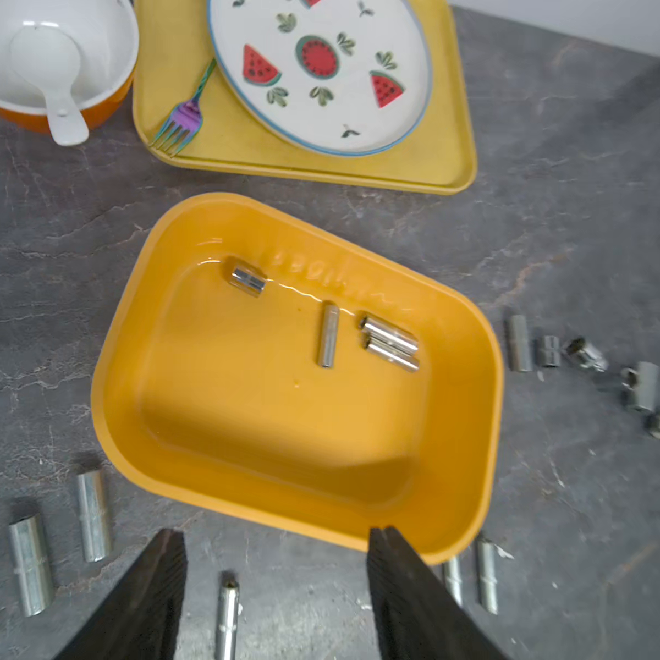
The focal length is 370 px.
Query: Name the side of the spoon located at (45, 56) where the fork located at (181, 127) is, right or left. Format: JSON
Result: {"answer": "right"}
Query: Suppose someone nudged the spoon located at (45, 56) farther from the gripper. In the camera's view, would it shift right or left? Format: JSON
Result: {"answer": "left"}
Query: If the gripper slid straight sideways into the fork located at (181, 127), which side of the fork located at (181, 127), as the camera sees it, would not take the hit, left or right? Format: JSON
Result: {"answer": "left"}
